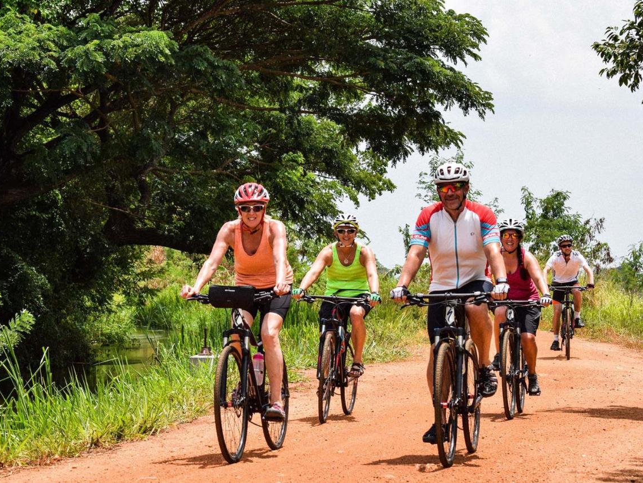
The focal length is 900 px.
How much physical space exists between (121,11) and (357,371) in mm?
11275

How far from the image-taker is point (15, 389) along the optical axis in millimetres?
9308

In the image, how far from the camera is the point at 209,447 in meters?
8.05

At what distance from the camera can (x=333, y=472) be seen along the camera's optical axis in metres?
6.45

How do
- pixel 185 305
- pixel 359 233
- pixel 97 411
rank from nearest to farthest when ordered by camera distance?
1. pixel 97 411
2. pixel 359 233
3. pixel 185 305

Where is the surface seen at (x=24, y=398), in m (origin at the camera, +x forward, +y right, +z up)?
(8.62, -2.86, -1.52)

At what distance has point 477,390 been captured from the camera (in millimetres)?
7057

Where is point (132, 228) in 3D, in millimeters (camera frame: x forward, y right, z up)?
(20624, -4367, 294)

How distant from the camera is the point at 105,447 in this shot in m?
8.27

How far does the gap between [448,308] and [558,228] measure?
24088 millimetres

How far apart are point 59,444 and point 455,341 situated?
3.85 m

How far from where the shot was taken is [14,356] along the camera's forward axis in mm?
8374

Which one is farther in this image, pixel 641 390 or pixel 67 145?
pixel 67 145

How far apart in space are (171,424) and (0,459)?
195 centimetres

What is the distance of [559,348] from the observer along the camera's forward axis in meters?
16.3

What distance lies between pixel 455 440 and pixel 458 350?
0.67m

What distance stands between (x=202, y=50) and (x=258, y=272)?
8.36 meters

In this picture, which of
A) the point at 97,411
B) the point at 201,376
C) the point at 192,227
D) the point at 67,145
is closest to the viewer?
the point at 97,411

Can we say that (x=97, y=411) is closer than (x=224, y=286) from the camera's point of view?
No

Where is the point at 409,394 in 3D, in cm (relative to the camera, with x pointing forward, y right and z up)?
(1111, 109, -190)

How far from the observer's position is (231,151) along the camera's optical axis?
19136 millimetres

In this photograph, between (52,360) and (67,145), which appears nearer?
(67,145)

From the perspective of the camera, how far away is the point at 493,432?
26.3 feet
